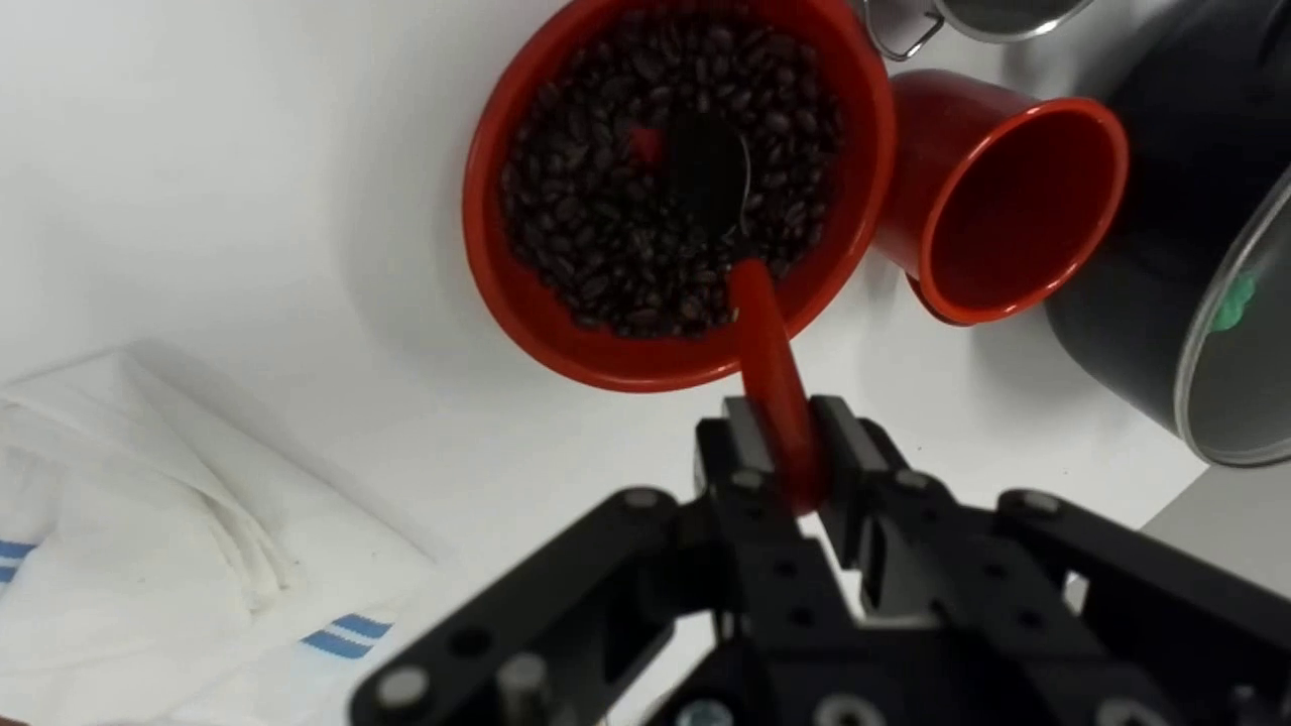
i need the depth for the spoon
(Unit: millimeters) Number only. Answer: 285
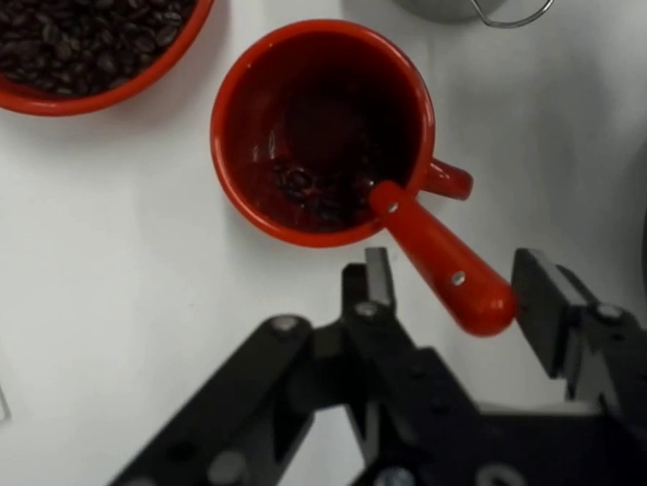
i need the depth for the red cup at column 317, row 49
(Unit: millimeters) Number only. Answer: 236
